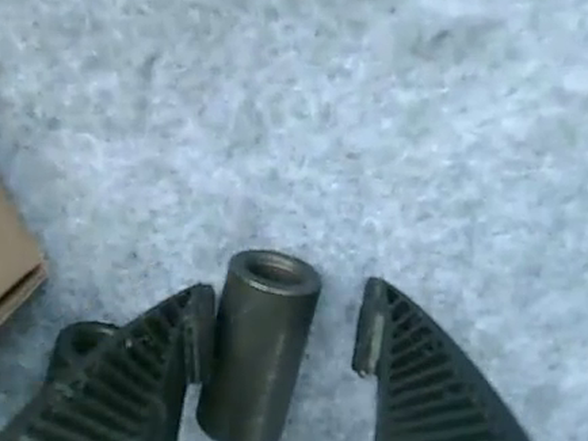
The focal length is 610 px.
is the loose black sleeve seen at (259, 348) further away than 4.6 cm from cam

yes

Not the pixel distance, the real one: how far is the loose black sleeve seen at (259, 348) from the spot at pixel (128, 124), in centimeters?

approx 4.8 cm

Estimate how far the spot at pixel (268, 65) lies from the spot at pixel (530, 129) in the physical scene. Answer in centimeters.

It's about 4.9 cm.

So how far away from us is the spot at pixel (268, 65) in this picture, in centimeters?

11.1 cm.

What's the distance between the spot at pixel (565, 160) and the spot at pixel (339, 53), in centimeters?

About 4.6 cm apart.

